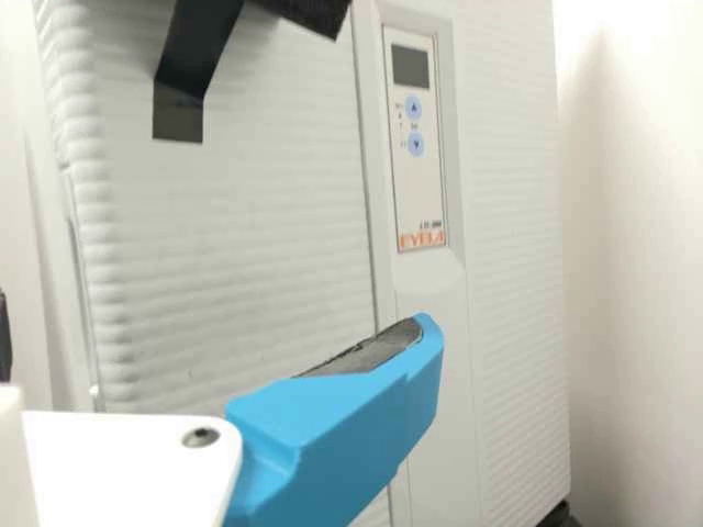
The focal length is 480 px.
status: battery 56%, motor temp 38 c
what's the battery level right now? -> 56%
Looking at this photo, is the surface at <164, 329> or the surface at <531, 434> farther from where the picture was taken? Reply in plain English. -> It would be the surface at <531, 434>.
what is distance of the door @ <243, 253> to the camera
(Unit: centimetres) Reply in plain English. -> Its depth is about 16.8cm.
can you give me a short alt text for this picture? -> a blue gripper finger in front of a pale ribbed lab appliance with a small control panel.
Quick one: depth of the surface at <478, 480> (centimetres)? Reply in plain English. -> It's about 24.8cm away.
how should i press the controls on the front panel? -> gently, one button at a time
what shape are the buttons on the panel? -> round
